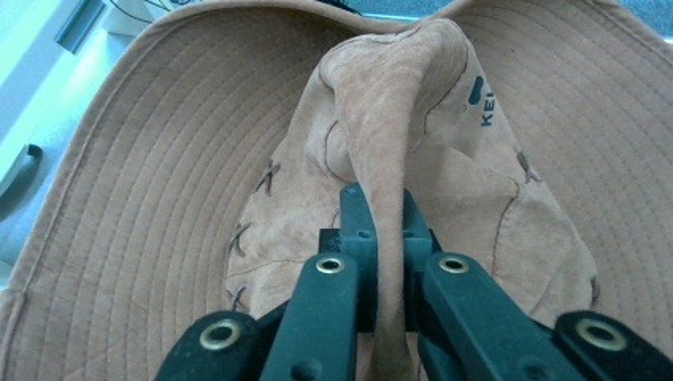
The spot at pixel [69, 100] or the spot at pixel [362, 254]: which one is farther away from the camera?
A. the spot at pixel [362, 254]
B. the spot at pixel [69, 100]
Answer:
B.
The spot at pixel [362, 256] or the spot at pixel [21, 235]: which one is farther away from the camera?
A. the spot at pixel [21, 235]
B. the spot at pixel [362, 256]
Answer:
A.
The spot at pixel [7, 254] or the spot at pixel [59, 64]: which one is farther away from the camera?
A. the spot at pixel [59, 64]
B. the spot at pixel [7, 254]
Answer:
B.
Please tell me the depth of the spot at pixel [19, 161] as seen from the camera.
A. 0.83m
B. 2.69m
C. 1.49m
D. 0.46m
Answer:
C.
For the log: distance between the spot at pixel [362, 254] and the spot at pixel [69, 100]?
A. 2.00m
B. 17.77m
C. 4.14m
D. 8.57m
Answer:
A.
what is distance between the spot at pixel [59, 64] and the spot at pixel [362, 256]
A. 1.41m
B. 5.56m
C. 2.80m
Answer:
A.
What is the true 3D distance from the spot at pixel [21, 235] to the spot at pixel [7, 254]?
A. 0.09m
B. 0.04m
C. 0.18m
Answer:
A.
